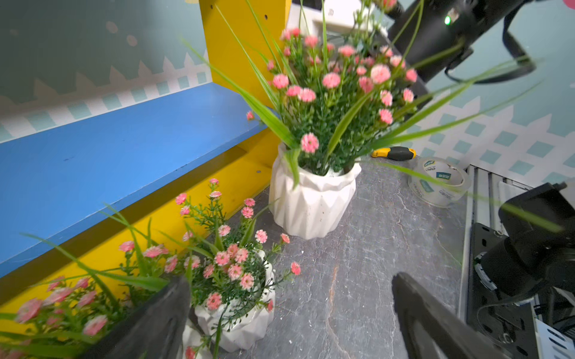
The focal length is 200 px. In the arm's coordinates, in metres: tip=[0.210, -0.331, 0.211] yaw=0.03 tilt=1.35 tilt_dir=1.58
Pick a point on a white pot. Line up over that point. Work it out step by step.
White pot: at (308, 208)
Where the gripper would land: below the picture
Error right in the picture ≈ 0.021 m
Error up in the picture ≈ 0.087 m
Picture right, in the arm's axes = (cos(yaw), sin(yaw)) = (cos(0.03), sin(0.03)) = (1.000, 0.030)
Picture up, in the arm's axes = (-sin(yaw), cos(yaw)) = (-0.030, 1.000)
Move = error right · picture right + error up · picture up = 0.021 · (1.000, 0.030) + 0.087 · (-0.030, 1.000) = (0.018, 0.088) m
Goal = tip + move = (0.210, -0.331) + (0.018, 0.088) = (0.228, -0.243) m
Distance to move = √(0.018² + 0.088²) = 0.090 m
Already lined up (within 0.02 m)? 0.090 ≥ 0.02, so no
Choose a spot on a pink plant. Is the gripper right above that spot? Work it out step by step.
Pink plant: at (96, 323)
Where the gripper would land: below the picture
Error right in the picture ≈ -0.105 m
Error up in the picture ≈ -0.004 m
Picture right, in the arm's axes = (cos(yaw), sin(yaw)) = (cos(0.03), sin(0.03)) = (1.000, 0.030)
Picture up, in the arm's axes = (-sin(yaw), cos(yaw)) = (-0.030, 1.000)
Move = error right · picture right + error up · picture up = -0.105 · (1.000, 0.030) + (-0.004) · (-0.030, 1.000) = (-0.105, -0.007) m
Goal = tip + move = (0.210, -0.331) + (-0.105, -0.007) = (0.105, -0.338) m
Distance to move = √((-0.105)² + (-0.007)²) = 0.105 m
Lined up (within 0.02 m)? 0.105 ≥ 0.02, so no
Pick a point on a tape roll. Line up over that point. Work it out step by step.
Tape roll: at (438, 195)
Where the gripper would land: below the picture
Error right in the picture ≈ 0.309 m
Error up in the picture ≈ 0.243 m
Picture right, in the arm's axes = (cos(yaw), sin(yaw)) = (cos(0.03), sin(0.03)) = (1.000, 0.030)
Picture up, in the arm's axes = (-sin(yaw), cos(yaw)) = (-0.030, 1.000)
Move = error right · picture right + error up · picture up = 0.309 · (1.000, 0.030) + 0.243 · (-0.030, 1.000) = (0.302, 0.252) m
Goal = tip + move = (0.210, -0.331) + (0.302, 0.252) = (0.512, -0.079) m
Distance to move = √(0.302² + 0.252²) = 0.393 m
Already lined up (within 0.02 m)? 0.393 ≥ 0.02, so no
